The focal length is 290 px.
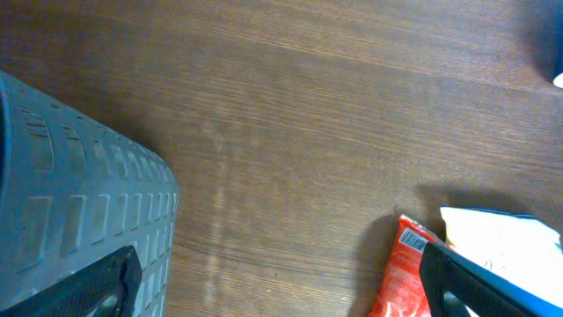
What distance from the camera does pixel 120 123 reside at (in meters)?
0.361

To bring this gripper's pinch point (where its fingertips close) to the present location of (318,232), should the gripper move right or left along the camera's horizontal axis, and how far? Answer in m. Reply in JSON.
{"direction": "right", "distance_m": 0.043}

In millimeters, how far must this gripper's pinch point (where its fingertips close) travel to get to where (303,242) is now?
257

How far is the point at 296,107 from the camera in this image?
0.358 metres

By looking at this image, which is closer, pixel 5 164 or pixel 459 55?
pixel 5 164

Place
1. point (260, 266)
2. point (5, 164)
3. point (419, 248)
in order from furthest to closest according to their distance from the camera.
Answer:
1. point (260, 266)
2. point (419, 248)
3. point (5, 164)

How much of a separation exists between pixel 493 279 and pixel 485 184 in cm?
33.6

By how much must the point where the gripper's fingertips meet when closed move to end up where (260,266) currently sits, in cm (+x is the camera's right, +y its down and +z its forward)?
(-2.6, 9.4, 24.5)

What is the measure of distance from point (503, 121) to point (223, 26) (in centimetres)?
37.4

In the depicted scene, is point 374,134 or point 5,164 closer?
point 5,164

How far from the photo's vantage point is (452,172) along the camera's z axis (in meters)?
0.347

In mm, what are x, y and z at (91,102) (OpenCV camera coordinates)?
(-246, -73, 364)

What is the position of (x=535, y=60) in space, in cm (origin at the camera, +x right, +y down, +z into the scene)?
(32.0, -12.5, 35.8)

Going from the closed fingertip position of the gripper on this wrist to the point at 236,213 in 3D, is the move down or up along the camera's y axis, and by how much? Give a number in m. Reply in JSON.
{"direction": "down", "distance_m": 0.032}

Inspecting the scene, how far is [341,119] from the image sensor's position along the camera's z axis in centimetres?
35.6

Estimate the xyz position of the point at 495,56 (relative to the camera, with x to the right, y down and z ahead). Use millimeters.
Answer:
(271, -130, 360)

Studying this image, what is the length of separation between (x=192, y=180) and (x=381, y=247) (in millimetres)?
243

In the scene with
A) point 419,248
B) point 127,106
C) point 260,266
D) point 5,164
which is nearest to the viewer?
point 5,164

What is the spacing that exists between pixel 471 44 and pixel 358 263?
312 mm

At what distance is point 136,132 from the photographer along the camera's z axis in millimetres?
359

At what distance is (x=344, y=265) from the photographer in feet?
1.111

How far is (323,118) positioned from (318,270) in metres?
0.184

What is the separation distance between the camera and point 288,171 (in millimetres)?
351

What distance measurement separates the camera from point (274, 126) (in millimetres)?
357

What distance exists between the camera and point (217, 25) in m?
0.371

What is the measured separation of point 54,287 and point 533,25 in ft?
1.697
